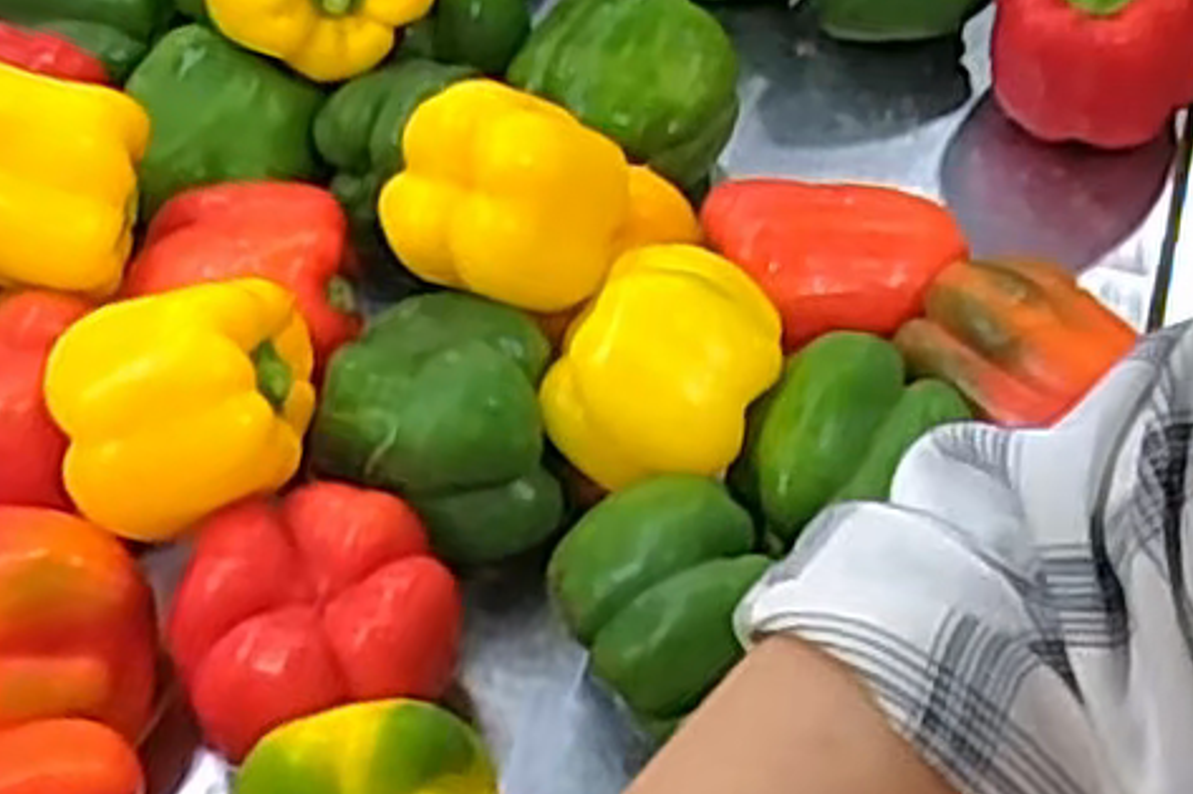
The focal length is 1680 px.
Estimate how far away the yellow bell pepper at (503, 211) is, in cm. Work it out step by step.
Edge pixels: (400, 163), (621, 245)
Physical span ≈ 9.1 cm
Apparent span = √((621 - 400)² + (245 - 163)²) = 236 px
Distance = focal length × physical span / apparent span = 1680 × 9.1 / 236 = 64.8 cm
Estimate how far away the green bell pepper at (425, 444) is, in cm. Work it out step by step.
Edge pixels: (451, 292), (452, 563)
Physical span ≈ 10.3 cm
Apparent span = √((452 - 451)² + (563 - 292)²) = 271 px
Distance = focal length × physical span / apparent span = 1680 × 10.3 / 271 = 63.9 cm
